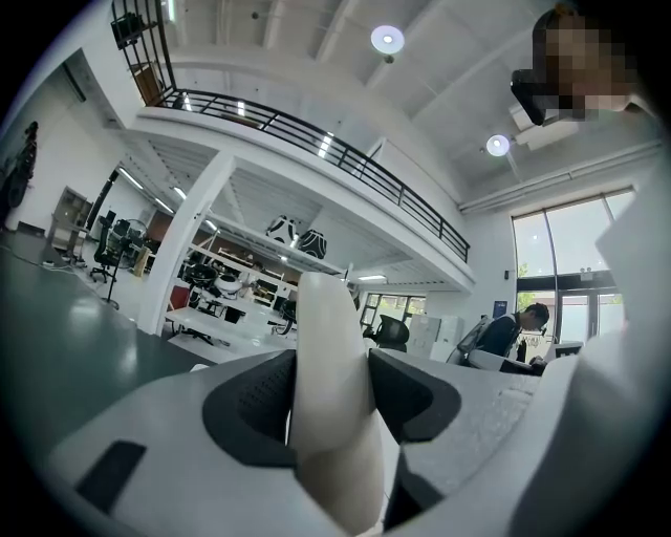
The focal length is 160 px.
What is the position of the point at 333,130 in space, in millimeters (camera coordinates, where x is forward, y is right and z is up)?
(4028, 12, 4391)

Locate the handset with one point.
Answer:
(326, 346)

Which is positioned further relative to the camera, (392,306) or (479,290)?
(392,306)

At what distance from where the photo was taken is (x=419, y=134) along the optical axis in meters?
3.099

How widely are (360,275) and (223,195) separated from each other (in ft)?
13.485

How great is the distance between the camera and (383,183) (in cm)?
265.8

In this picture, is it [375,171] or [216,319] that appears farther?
[375,171]

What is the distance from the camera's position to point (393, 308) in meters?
5.315

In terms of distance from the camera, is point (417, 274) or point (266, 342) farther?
point (417, 274)

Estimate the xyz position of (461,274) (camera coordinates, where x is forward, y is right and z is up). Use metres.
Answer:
(2.932, 2.816, -0.088)

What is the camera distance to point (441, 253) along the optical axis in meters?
2.623

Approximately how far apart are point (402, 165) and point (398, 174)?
345mm

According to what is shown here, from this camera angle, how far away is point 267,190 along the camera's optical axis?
2559 mm

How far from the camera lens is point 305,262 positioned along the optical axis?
2271 mm

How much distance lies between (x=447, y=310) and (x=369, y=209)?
129.63 inches

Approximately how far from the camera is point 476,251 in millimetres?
3201

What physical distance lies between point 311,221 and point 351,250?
47.12 inches

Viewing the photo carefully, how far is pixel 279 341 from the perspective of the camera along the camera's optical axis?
2.116 metres
